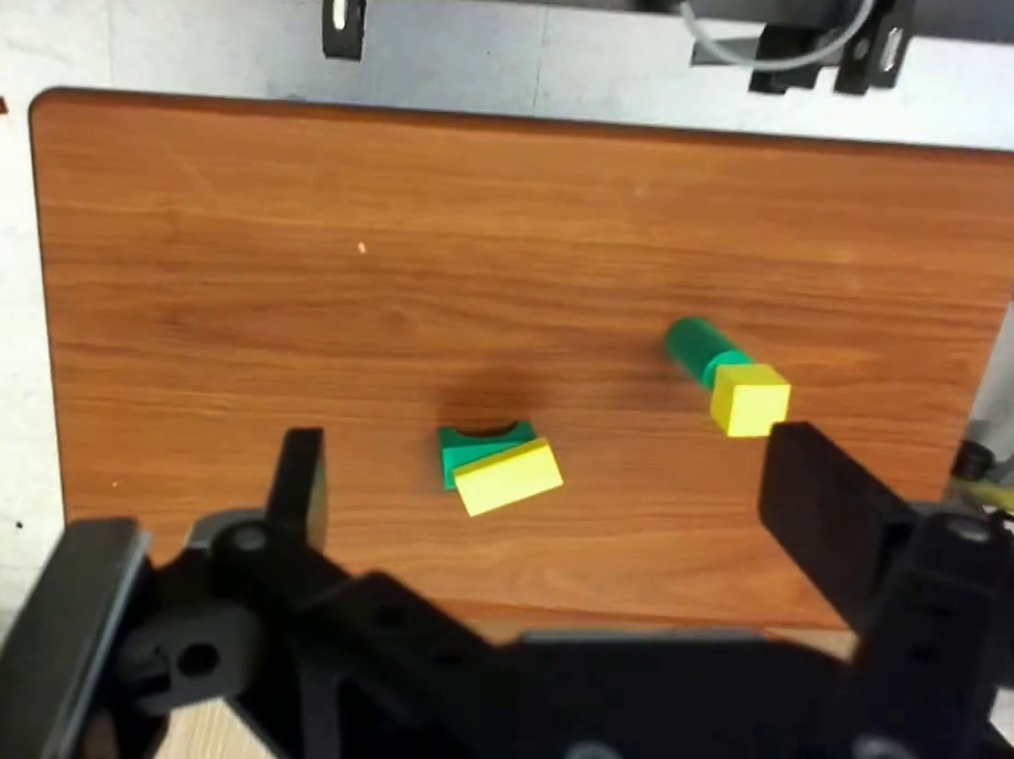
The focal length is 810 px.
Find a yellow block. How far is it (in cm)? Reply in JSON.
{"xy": [516, 474], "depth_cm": 50.7}
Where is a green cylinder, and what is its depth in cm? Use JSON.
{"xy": [702, 350], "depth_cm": 47.3}
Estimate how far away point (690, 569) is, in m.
0.568
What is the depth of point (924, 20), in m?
0.436
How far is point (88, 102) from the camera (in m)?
0.461
